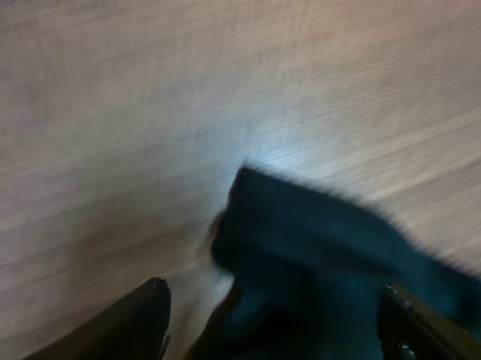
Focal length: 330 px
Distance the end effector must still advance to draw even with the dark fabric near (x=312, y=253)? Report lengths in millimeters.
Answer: 52 mm
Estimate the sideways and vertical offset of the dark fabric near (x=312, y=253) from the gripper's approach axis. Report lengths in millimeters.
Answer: 17 mm to the right and 26 mm down
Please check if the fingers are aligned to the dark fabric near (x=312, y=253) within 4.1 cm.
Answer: yes
